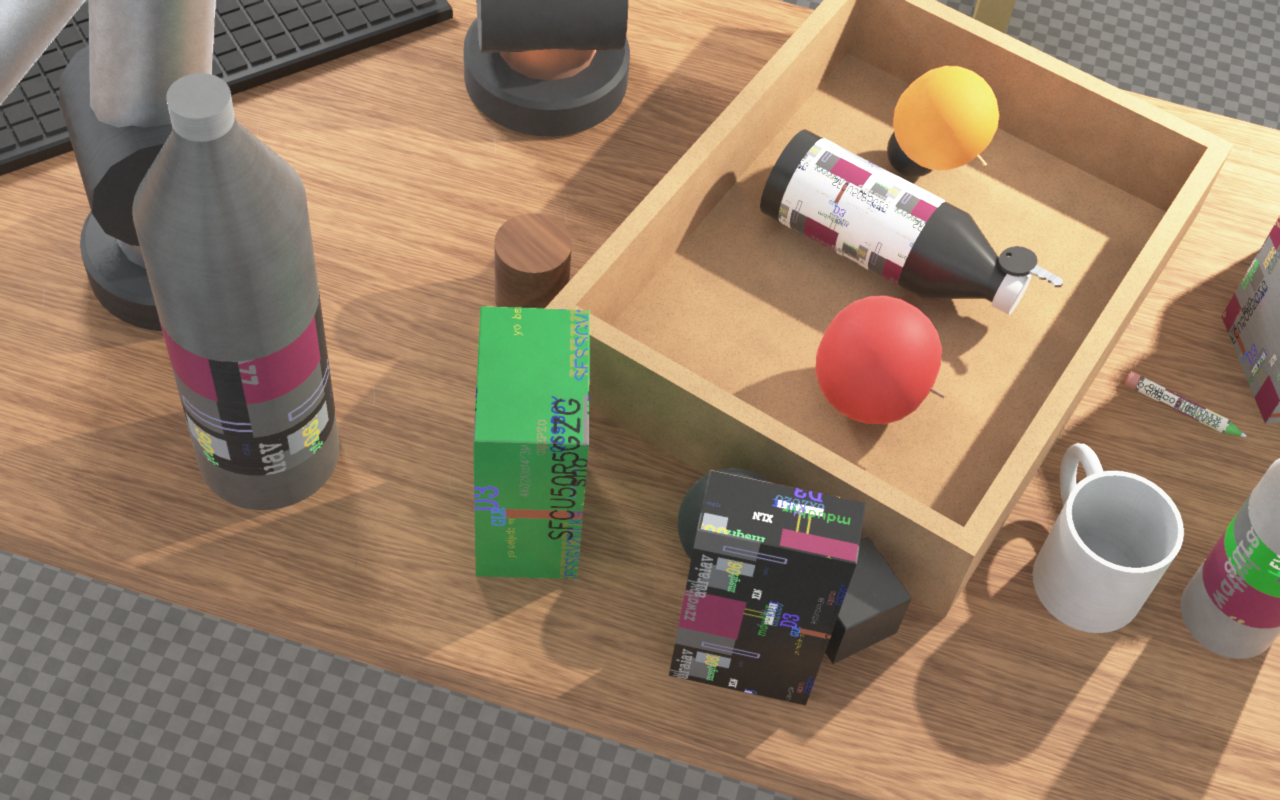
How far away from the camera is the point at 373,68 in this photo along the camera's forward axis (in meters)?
1.26

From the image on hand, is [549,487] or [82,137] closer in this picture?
[549,487]

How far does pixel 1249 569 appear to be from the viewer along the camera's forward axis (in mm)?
964

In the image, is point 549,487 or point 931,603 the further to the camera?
point 931,603

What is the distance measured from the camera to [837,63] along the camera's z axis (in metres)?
1.29

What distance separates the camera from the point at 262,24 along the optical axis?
125.6 cm

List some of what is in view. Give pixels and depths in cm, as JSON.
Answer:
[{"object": "bottle", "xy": [885, 224], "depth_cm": 113.1}]

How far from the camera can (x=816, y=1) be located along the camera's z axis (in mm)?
2706

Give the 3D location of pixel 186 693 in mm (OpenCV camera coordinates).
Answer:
(-523, 339, 1963)

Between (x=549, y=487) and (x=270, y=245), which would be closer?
(x=270, y=245)

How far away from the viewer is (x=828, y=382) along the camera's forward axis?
3.504 feet

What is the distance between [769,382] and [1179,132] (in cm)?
34.2

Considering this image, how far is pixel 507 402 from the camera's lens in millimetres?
919

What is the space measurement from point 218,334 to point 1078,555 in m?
0.50

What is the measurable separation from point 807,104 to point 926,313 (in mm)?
205

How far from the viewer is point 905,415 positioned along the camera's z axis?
1.08m

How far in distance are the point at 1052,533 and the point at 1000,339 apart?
18.1 centimetres

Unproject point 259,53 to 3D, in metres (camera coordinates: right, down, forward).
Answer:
(-0.277, -0.252, 1.239)
